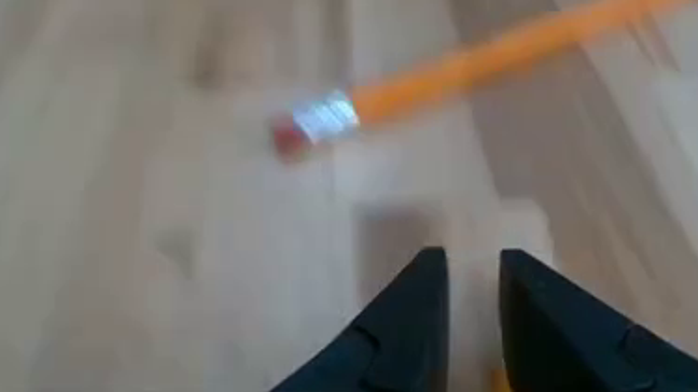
Question: In a left-right mirrored copy of this photo, which side shows the orange pencil at [525, 47], left or right?
Answer: left

Question: A person stands in front of the camera, facing it. Which of their hands, right or left, is nearer to the orange pencil at [525, 47]?
Answer: left

